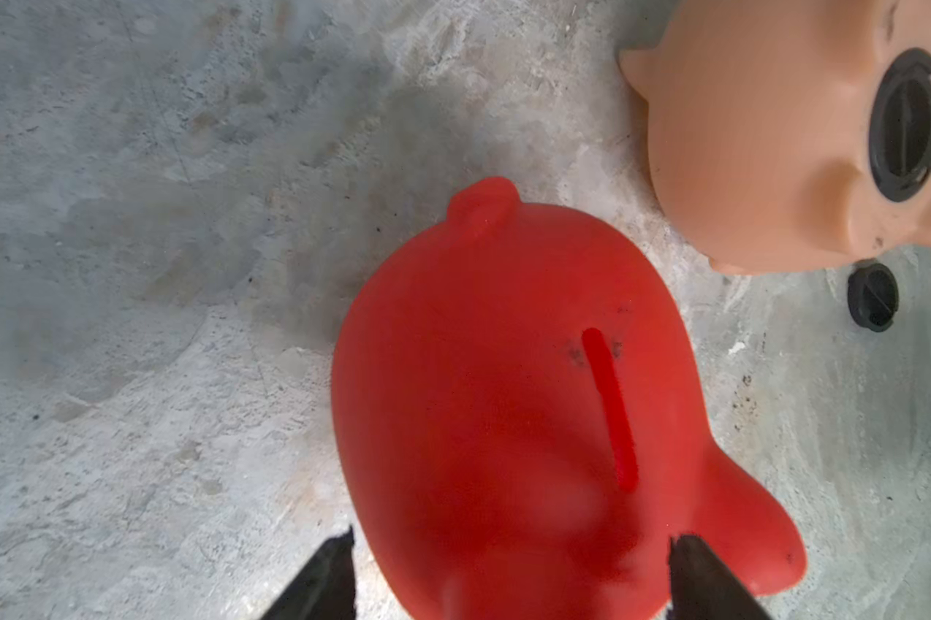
Prompt: Before grasping the red pig located at 503,395, what lateral and vertical alignment move is needed? Roughly is fine.
Response: Go 1 mm left and 20 mm up.

Prompt: depth from camera for the red pig located at 503,395
Roughly is fine.
Response: Depth: 104 mm.

